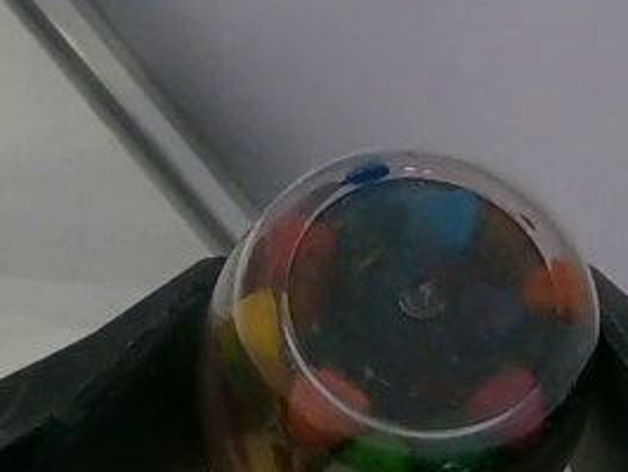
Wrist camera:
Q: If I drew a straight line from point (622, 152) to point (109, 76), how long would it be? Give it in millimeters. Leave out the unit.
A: 174
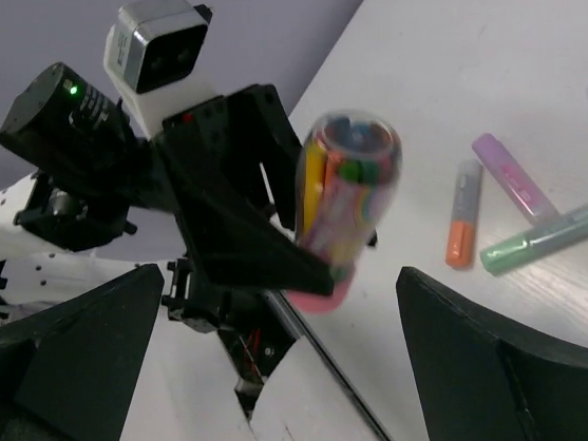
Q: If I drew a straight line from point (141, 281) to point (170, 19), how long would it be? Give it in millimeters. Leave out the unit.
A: 146
